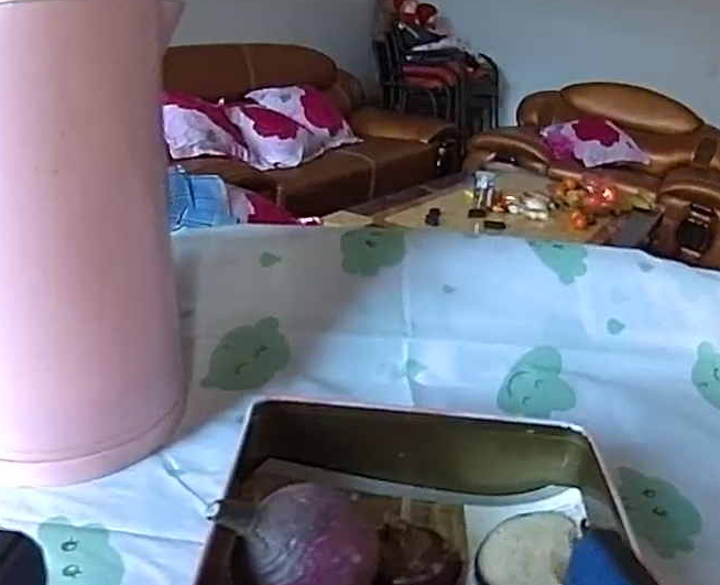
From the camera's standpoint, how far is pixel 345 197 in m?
2.714

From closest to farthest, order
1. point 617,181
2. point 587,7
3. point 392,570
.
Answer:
point 392,570
point 617,181
point 587,7

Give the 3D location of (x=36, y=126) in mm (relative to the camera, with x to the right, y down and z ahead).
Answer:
(-124, -67, 236)

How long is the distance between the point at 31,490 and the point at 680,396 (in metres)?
0.386

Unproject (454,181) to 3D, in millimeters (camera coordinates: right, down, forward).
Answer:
(336, -396, 2360)

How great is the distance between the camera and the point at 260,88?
3.120 meters

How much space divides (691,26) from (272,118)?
2.775 metres

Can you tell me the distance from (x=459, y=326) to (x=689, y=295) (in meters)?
0.180

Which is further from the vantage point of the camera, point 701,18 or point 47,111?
point 701,18

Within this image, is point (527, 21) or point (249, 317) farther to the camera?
point (527, 21)

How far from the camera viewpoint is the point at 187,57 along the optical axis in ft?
9.256

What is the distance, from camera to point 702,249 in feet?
9.946

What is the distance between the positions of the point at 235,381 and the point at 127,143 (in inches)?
6.35

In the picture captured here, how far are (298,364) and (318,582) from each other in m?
0.204

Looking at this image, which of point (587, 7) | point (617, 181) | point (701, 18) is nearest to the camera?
point (617, 181)

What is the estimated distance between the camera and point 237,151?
2.446 m

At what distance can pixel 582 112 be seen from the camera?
3.739m

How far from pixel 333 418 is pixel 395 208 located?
1710 mm

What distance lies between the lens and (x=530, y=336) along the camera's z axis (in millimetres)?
424

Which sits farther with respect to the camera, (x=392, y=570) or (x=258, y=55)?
(x=258, y=55)

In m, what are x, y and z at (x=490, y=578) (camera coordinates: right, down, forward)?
(0.045, 0.095, 0.209)

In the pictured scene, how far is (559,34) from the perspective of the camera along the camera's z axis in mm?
4043

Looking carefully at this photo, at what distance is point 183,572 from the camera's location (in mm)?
240
